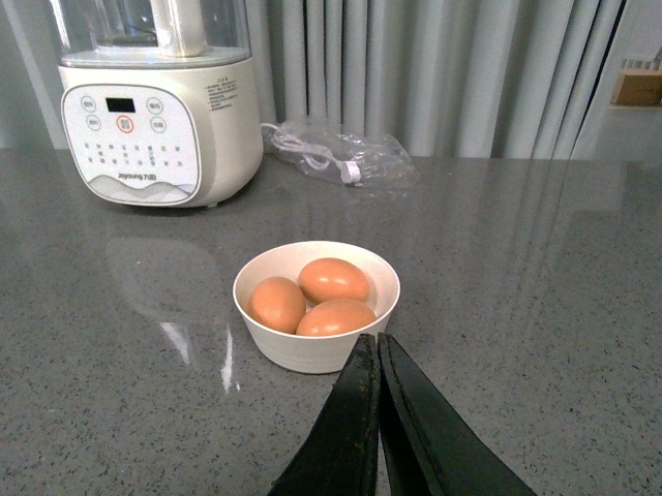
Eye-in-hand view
length (the egg located at (341,315)): 2.0 inches.
